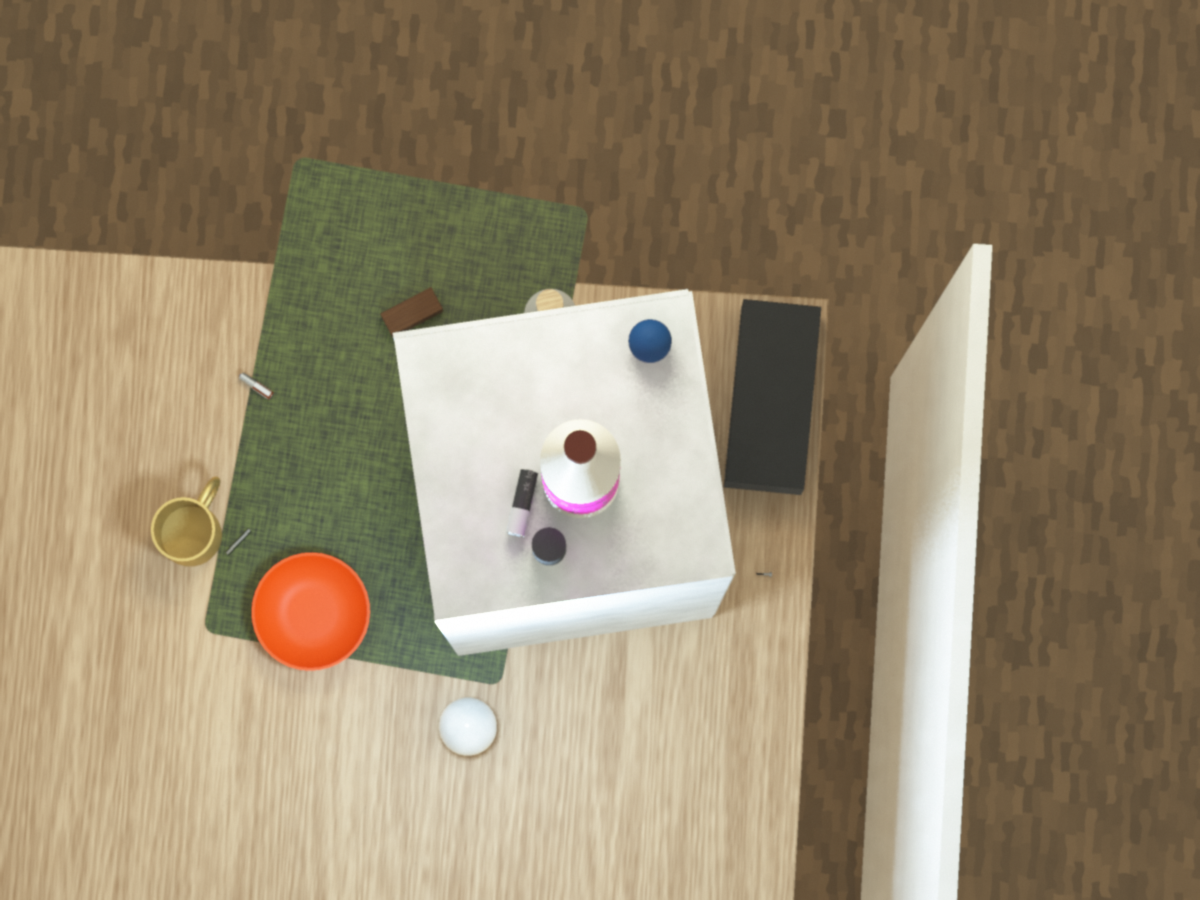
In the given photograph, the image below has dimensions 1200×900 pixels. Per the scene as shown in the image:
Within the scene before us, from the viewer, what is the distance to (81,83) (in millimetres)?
5015

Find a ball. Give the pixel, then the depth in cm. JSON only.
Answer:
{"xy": [467, 726], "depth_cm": 413.9}

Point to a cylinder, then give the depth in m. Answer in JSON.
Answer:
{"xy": [549, 546], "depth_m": 3.551}

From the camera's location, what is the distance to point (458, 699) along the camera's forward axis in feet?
13.68

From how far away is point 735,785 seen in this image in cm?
419.9

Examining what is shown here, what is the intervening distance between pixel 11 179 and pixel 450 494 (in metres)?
1.60

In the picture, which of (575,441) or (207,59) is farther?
(207,59)

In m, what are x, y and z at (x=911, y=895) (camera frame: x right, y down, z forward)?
(0.354, 0.506, 4.124)

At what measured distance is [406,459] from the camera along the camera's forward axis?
4239 mm

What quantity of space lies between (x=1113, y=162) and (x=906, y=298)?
34.4cm

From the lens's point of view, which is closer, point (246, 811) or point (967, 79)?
point (246, 811)

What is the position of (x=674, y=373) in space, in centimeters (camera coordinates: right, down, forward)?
(7.4, -7.6, 361.8)

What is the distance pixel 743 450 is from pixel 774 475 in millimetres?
46

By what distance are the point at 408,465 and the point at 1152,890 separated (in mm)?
1304

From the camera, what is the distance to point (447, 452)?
3609 millimetres

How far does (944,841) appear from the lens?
3.82 m

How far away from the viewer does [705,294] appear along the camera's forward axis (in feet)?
13.98

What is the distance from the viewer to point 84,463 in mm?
4239

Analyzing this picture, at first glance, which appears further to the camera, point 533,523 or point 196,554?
point 196,554
